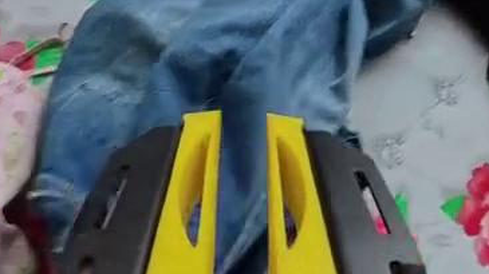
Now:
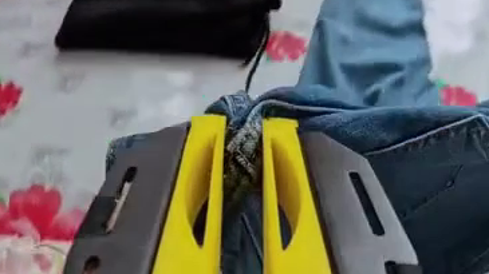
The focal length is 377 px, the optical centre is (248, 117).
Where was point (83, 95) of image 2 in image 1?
out of view
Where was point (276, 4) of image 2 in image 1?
out of view
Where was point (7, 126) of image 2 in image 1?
out of view
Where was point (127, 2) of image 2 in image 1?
out of view
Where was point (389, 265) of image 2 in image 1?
on the gripper
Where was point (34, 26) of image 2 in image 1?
out of view
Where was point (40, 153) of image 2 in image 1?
out of view
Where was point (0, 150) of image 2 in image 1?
out of view
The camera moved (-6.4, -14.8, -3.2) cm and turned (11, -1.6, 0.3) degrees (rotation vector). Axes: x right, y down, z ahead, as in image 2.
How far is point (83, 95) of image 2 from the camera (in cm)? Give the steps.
Same point in image 1: out of view, so can't triangulate
Depth by eye: about 63.3 cm
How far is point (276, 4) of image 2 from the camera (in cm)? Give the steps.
Same point in image 1: out of view, so can't triangulate
Depth by eye: about 69.7 cm
